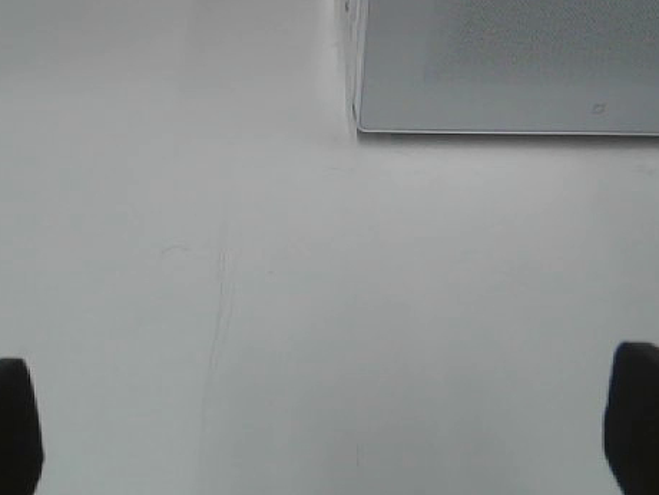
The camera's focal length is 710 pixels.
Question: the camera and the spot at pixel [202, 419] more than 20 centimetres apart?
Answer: yes

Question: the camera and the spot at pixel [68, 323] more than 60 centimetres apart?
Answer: no

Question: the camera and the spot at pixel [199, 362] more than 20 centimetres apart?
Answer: yes

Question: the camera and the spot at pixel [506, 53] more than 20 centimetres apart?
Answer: yes

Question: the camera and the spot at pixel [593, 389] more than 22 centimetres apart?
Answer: yes

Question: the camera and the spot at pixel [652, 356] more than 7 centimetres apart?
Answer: yes

